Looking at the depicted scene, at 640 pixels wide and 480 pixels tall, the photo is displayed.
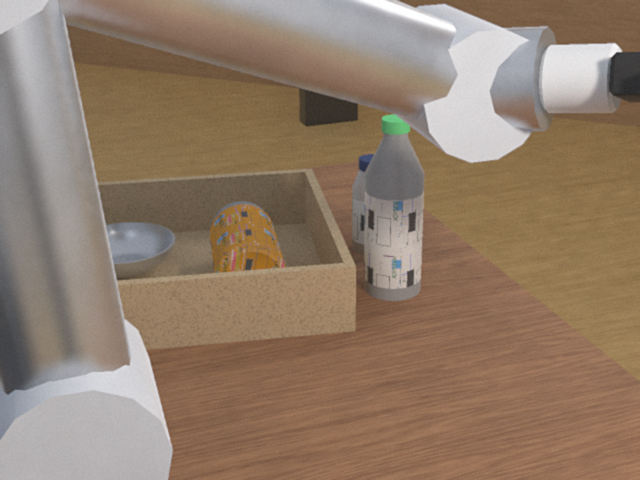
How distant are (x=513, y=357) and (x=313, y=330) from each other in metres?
0.205

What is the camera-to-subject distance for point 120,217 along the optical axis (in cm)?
120.1

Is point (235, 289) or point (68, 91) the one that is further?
point (235, 289)

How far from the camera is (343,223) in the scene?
125.0cm

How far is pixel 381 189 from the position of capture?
0.998 metres

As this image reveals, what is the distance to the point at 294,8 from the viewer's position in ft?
1.824

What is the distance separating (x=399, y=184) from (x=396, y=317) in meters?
0.143

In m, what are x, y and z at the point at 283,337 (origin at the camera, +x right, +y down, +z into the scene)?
(-0.038, 0.101, 0.975)

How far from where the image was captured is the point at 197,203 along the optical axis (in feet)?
3.968

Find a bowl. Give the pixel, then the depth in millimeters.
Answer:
[138,247], 1158 millimeters

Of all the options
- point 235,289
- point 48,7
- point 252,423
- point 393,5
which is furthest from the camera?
point 235,289

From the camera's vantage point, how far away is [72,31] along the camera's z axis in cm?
490.3

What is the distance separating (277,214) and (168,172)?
222.6cm

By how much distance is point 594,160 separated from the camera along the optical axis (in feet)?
11.358

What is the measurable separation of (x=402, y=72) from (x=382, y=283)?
0.437 m

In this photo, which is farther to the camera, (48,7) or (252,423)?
(252,423)

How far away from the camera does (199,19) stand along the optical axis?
51.6 cm

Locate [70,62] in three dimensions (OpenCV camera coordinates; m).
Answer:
(-0.128, -0.091, 0.483)
